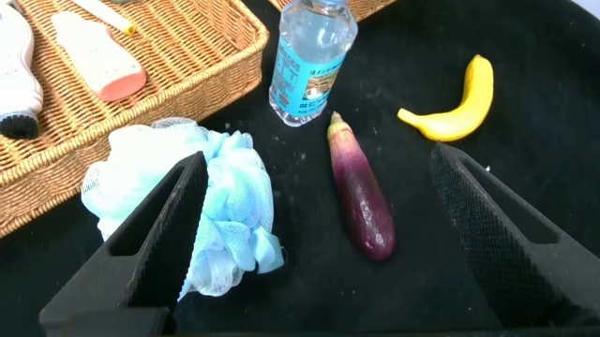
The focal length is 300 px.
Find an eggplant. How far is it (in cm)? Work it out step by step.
Position in the image: (369, 221)
Opposite edges: (338, 191), (376, 181)
Size in pixels = sqrt((376 - 338)**2 + (191 - 181)**2) = 39 px
Actual size ~ 3.9 cm
Distance = focal length * actual size / size in pixels = 300 * 3.9 / 39 = 30.0 cm
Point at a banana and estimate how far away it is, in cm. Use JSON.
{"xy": [444, 126], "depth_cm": 36.3}
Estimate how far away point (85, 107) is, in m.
0.308
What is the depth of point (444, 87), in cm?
42.4
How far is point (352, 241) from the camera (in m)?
0.304
